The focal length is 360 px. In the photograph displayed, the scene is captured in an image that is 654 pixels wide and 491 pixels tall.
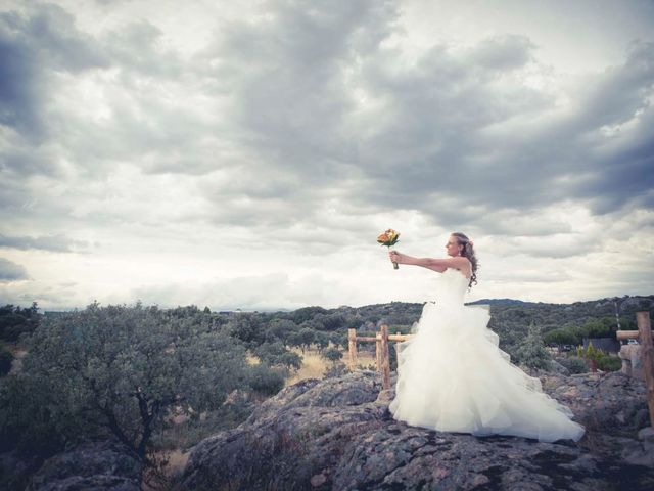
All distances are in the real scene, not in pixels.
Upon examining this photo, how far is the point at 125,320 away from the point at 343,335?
2741 centimetres

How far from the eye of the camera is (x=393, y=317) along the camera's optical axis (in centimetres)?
4503

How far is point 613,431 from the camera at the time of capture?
5.31 m

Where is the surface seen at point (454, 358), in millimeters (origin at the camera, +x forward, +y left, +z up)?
(4773, -1702, -1510)

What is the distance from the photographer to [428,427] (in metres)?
4.72

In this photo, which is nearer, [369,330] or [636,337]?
[636,337]

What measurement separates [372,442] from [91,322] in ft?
23.6

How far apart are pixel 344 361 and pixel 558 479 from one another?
862 inches

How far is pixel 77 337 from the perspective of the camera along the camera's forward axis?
8102mm

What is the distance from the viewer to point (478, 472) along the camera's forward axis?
140 inches

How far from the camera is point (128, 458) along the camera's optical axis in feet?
23.5

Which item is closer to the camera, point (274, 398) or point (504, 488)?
point (504, 488)

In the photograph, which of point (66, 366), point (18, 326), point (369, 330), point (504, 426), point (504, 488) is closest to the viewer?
point (504, 488)

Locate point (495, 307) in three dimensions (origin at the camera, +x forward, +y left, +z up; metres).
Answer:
(62.72, -29.54, -10.86)

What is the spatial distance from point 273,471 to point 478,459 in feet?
10.8

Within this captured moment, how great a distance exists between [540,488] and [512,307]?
6486 cm

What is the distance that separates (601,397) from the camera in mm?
6086

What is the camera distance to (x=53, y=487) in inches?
193

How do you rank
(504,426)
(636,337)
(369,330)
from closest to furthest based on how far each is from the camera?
(504,426), (636,337), (369,330)

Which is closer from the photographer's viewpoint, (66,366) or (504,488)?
(504,488)

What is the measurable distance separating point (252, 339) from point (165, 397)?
71.5 ft

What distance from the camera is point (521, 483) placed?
10.6 ft

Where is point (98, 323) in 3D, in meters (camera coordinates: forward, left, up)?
(8.47, 5.42, -1.85)
